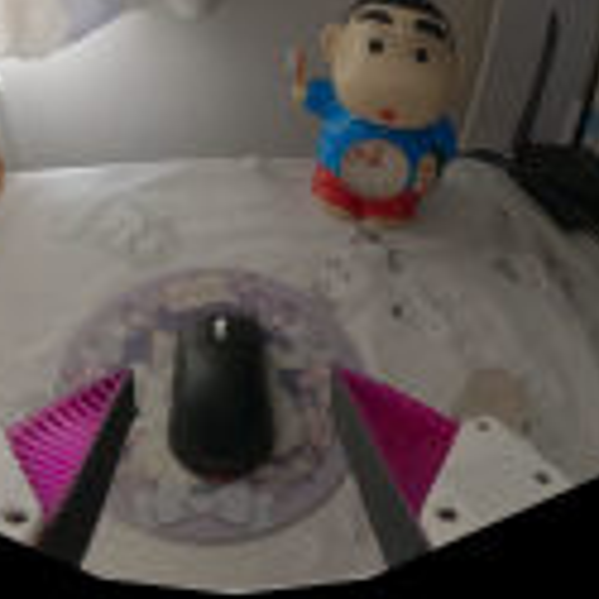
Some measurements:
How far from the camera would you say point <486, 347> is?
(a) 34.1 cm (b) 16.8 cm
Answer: a
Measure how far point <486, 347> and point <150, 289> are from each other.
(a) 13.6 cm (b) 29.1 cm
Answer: b
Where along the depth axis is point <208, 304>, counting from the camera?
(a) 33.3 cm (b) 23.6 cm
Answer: a
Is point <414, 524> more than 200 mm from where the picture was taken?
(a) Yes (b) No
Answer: b
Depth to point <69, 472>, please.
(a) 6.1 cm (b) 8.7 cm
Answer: b
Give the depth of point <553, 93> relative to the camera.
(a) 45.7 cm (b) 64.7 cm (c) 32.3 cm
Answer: b
